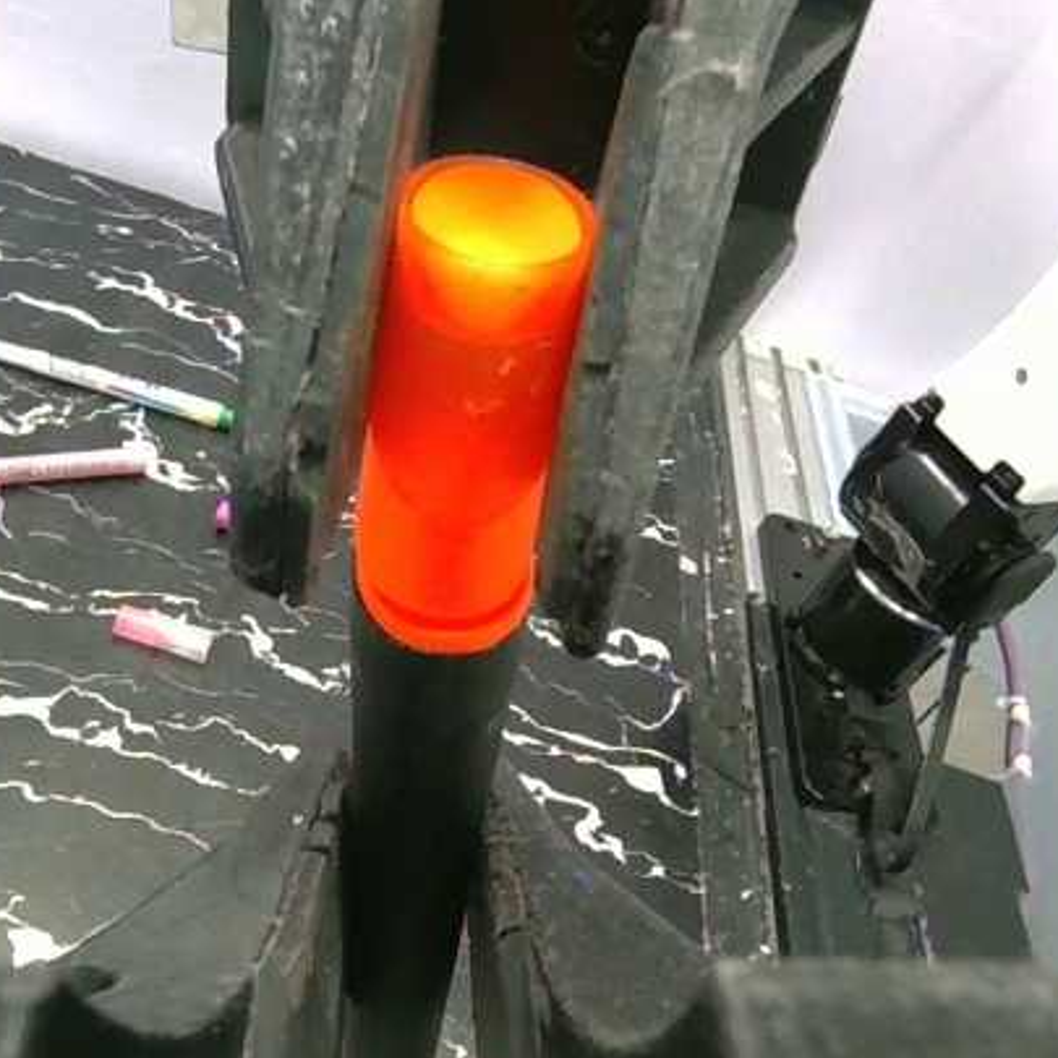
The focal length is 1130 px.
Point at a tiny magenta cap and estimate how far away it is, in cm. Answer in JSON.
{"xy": [163, 633], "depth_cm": 45.7}
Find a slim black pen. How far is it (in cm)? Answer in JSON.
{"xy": [414, 858], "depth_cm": 12.1}
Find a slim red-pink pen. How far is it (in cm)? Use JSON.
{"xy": [30, 471], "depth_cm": 49.3}
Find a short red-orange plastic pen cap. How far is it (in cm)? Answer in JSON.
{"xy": [471, 390], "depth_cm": 8.2}
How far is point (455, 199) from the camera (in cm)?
8.2
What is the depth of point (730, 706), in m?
0.541
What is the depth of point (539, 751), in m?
0.483
